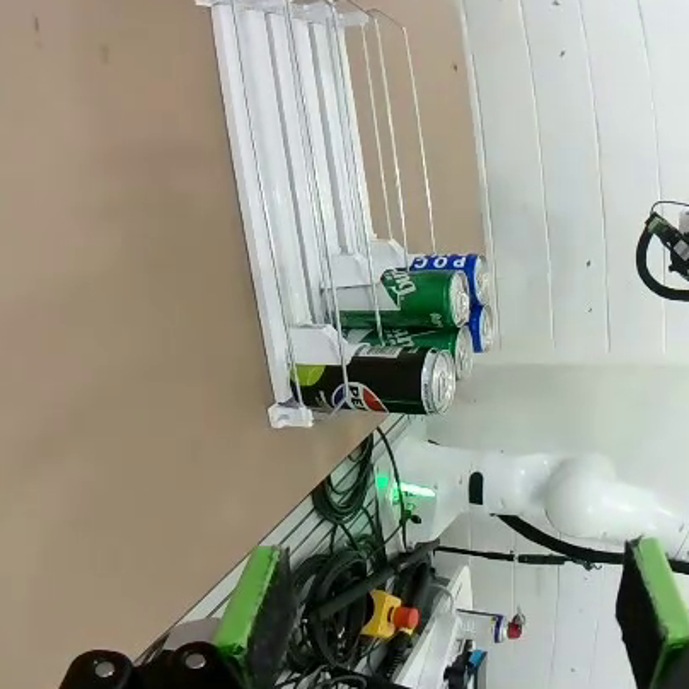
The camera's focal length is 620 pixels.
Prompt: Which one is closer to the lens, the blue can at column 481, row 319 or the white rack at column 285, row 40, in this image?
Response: white rack

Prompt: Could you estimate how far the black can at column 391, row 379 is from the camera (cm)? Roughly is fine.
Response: 49

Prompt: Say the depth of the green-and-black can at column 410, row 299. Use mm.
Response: 544

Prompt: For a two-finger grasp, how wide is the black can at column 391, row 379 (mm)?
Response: 53

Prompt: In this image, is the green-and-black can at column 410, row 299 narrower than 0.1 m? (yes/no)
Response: Yes

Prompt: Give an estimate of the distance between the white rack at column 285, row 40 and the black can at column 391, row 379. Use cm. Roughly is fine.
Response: 33

